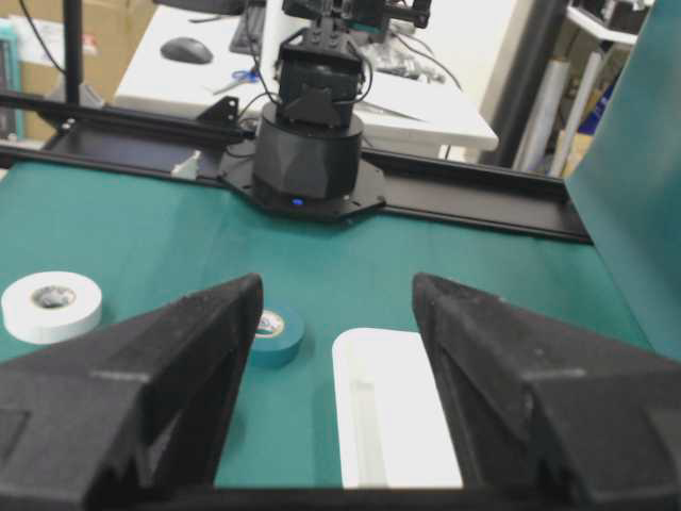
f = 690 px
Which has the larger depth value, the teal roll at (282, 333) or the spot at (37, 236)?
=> The spot at (37, 236) sits farther back.
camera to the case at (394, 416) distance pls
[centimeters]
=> The camera is 54.2cm from the case at (394, 416).
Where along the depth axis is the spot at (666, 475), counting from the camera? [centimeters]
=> Around 7.8cm.
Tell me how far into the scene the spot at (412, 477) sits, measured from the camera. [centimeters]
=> Looks like 49.2cm.
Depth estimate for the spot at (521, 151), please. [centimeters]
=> Around 295.2cm.
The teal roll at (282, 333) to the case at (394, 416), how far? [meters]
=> Close to 0.115m.
